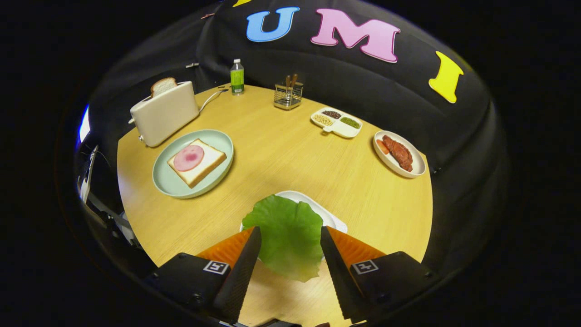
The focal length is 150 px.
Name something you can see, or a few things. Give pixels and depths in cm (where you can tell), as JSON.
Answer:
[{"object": "pale green plate", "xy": [218, 180], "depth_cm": 24.2}, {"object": "leafy greens", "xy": [286, 238]}, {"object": "white tray", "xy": [318, 211]}]

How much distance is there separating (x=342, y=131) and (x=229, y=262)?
16.61 inches

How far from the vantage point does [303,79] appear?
559mm

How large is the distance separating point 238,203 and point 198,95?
0.759 m

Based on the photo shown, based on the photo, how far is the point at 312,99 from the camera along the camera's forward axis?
24.42 inches

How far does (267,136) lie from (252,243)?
0.325 meters

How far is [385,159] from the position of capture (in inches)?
13.26

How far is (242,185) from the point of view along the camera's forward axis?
27.1cm

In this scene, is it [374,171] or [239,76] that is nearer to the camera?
[374,171]

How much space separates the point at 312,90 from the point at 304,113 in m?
0.217

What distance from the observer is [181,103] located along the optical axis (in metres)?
0.309

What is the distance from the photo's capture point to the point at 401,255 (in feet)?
0.204

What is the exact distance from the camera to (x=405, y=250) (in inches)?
7.43

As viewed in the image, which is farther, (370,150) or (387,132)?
(387,132)

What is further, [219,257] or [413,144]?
[413,144]

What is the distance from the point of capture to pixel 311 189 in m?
0.279

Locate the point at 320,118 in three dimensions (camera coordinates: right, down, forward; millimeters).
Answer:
(82, -186, 442)

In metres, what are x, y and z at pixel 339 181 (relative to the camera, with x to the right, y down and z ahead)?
(0.094, 0.030, 0.298)
